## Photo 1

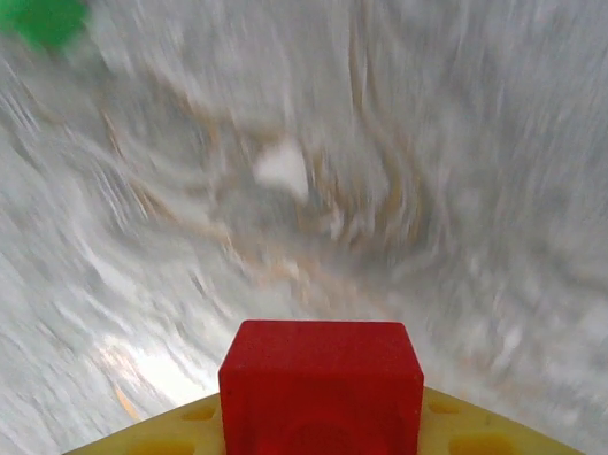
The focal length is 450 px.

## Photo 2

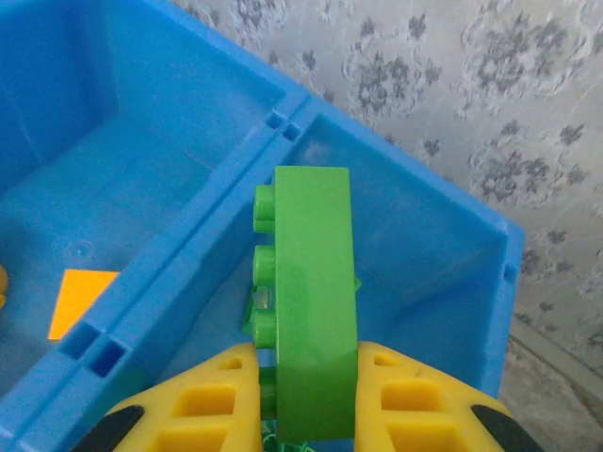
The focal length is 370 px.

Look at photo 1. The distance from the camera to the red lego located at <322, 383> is 6.7 cm.
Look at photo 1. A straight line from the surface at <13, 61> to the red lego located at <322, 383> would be 18.2 cm long.
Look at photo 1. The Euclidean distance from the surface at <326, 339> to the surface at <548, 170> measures 12.3 cm.
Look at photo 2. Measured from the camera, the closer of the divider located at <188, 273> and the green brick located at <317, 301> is the green brick.
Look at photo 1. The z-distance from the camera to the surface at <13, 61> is 17.8 cm.
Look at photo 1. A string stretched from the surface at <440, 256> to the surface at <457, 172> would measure 3.1 cm.
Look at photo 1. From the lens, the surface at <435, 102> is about 16.2 cm away.
